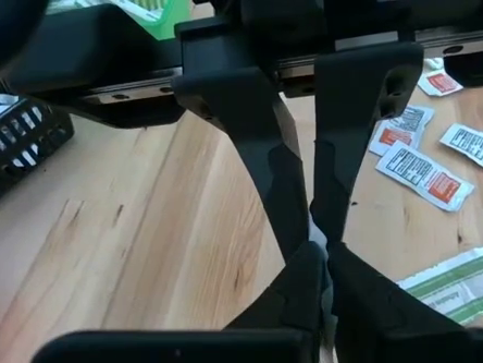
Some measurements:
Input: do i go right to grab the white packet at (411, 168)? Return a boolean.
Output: True
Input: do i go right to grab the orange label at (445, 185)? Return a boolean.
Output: True
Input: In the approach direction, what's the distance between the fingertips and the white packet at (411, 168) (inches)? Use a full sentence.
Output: To be level with the white packet at (411, 168), the gripper must still advance 5.6 inches.
